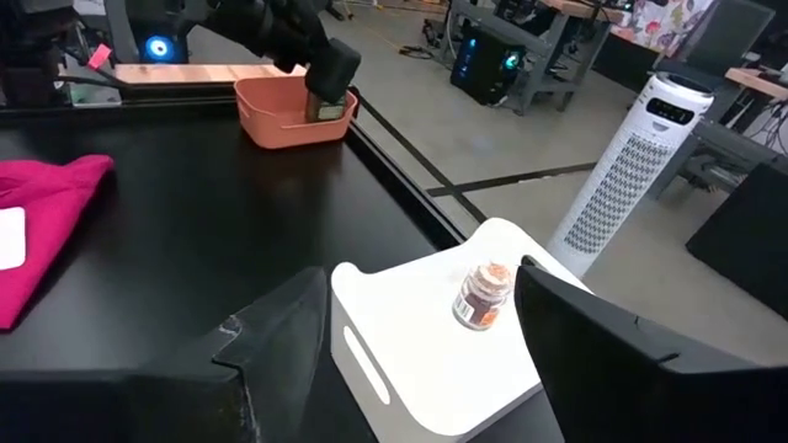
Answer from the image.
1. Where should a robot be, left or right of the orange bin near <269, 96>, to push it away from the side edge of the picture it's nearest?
left
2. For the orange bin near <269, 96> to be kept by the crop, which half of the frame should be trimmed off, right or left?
right
